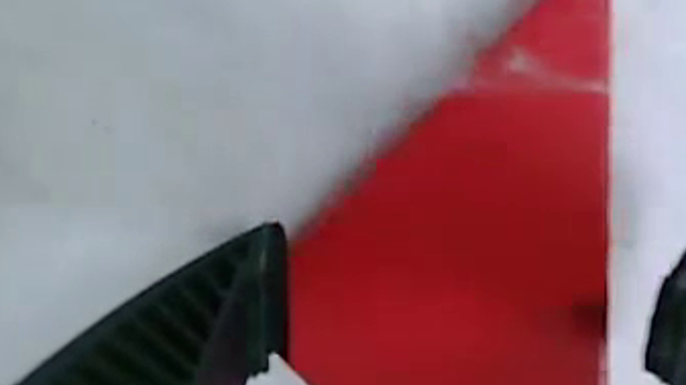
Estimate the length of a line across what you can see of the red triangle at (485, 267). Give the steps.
Actual size ≈ 4.1 cm
Endpoints: (294, 263), (606, 270)
Size in pixels = √((606 - 294)² + (270 - 263)²) = 312 px
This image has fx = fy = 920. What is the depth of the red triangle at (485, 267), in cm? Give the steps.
Distance = focal length × actual size / size in pixels = 920 × 4.1 / 312 = 12.1 cm
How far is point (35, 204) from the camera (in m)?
0.121
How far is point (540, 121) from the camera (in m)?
0.115
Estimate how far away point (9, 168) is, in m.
0.119
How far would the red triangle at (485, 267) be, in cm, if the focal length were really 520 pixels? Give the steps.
Distance = focal length × actual size / size in pixels = 520 × 4.1 / 312 = 6.8 cm
